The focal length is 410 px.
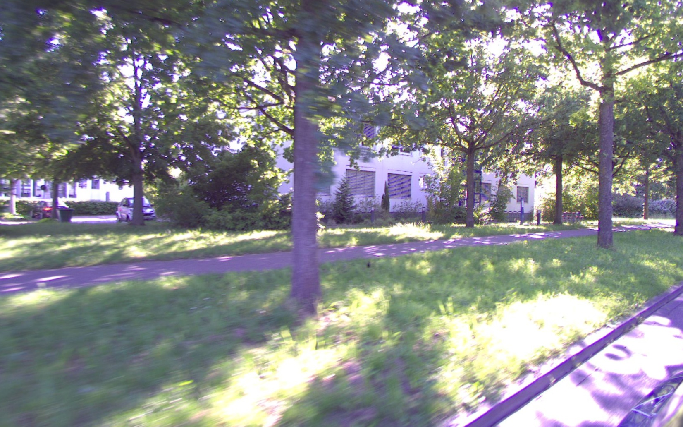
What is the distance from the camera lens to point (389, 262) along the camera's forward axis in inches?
330

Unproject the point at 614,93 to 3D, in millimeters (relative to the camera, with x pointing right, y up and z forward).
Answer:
(9154, 3885, 14356)

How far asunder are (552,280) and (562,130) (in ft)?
66.7

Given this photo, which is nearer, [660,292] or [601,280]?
[660,292]

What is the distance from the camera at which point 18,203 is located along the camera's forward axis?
30494mm

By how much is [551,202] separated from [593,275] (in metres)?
35.6

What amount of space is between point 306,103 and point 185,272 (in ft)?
17.3

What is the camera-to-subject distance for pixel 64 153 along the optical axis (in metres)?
16.1

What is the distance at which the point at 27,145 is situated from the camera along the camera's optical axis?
1444 centimetres

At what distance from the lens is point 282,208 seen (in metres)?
17.9

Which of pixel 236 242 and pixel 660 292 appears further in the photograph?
pixel 236 242

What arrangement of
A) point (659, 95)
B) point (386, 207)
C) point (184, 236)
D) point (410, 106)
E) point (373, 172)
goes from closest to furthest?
1. point (410, 106)
2. point (184, 236)
3. point (659, 95)
4. point (386, 207)
5. point (373, 172)

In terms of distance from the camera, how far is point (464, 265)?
30.2ft

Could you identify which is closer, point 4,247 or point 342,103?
point 342,103

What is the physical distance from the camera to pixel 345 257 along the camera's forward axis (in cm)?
940

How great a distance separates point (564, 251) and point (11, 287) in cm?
1292

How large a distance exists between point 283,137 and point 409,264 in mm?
12458

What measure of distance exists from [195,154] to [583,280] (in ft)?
49.7

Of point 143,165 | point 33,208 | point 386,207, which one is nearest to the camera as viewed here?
point 143,165

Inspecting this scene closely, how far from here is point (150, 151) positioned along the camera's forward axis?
17.2 meters

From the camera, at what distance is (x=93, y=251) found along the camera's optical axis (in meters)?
8.94

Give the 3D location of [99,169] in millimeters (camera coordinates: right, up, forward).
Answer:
(-10620, 1874, 17372)

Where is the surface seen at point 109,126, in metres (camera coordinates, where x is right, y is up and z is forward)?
(-9.45, 3.39, 16.09)
